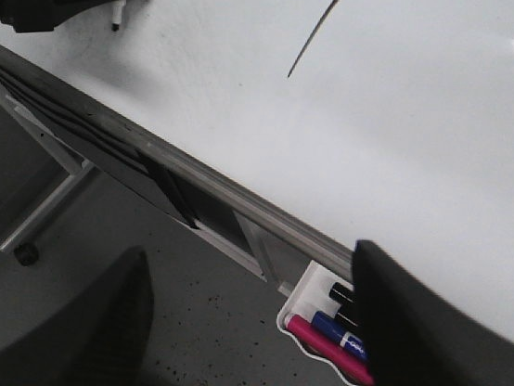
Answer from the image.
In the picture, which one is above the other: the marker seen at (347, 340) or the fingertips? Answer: The fingertips
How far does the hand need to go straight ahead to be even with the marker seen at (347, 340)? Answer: Roughly 22.0 cm
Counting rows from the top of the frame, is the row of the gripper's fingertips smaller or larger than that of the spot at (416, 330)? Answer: Smaller
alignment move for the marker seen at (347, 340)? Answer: 9.0 cm to the right / 22.4 cm down
